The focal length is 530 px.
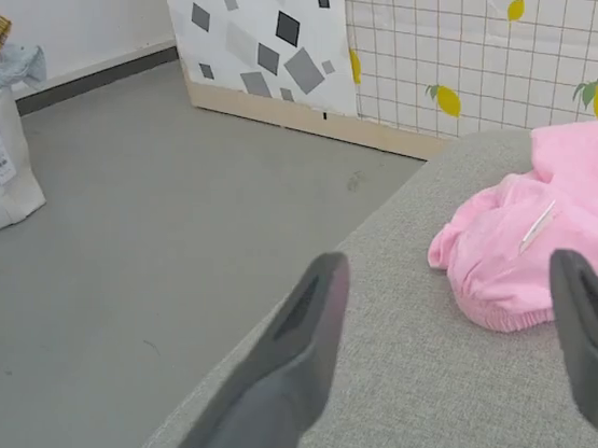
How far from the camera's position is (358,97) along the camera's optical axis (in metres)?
1.240

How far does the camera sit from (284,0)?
1.222 m

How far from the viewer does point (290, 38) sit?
1272 mm

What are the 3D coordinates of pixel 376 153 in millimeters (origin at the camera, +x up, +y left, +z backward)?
(175, -187, -1291)

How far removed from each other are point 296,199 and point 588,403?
1087 mm

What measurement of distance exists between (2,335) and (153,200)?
40.1 cm

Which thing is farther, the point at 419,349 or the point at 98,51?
the point at 98,51

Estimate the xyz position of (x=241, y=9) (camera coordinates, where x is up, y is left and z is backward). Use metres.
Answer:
(0.509, 0.129, -1.317)

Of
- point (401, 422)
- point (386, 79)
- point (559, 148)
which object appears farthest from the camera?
point (386, 79)

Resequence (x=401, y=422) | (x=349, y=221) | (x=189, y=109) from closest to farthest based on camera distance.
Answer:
(x=401, y=422) → (x=349, y=221) → (x=189, y=109)

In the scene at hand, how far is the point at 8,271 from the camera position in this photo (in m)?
1.109

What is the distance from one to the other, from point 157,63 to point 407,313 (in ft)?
6.210

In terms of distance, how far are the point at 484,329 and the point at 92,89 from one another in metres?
1.839

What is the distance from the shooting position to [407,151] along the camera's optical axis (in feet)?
4.040

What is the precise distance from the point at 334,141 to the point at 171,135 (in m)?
0.447

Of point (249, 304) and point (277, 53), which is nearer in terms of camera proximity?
point (249, 304)

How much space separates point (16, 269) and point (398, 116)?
0.809 meters

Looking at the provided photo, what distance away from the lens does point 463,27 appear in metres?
0.992

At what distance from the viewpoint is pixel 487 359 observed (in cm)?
27.3

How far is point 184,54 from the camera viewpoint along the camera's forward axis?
1.517 metres

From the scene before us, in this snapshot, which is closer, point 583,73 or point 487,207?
point 487,207

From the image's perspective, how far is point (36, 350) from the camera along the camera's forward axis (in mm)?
918

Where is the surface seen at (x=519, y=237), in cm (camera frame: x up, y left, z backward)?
(-0.7, -11.7, -26.7)
